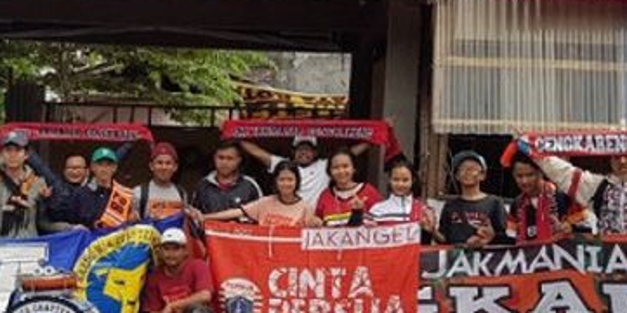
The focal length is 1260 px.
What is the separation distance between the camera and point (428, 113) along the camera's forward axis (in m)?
12.7

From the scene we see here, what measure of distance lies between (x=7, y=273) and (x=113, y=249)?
2.49 ft

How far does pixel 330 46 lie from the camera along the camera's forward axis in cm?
1806

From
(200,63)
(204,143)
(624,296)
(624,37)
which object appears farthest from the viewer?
(200,63)

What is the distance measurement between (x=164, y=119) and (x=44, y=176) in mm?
13229

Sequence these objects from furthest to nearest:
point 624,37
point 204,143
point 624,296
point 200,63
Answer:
point 200,63 → point 204,143 → point 624,37 → point 624,296

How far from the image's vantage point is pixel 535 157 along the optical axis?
8601 millimetres

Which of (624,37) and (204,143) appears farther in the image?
(204,143)

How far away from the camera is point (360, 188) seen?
9489 mm

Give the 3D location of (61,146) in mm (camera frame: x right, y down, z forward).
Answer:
(-3030, -116, 14999)

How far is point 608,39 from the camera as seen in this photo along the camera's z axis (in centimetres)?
1218

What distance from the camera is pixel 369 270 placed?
8966 millimetres

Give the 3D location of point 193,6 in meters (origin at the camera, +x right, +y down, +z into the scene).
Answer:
(-1.37, -1.73, 14.43)

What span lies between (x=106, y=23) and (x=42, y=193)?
19.0 ft

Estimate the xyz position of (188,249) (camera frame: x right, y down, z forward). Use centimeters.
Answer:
(-90, 67, 903)

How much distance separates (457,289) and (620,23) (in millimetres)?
4385

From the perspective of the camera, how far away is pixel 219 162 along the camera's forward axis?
9.54 meters

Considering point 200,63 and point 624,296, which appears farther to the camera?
point 200,63

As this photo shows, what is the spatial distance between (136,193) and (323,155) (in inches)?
162

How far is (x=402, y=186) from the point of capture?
359 inches

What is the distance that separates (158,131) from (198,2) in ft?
11.2

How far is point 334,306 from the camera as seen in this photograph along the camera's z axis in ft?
29.4
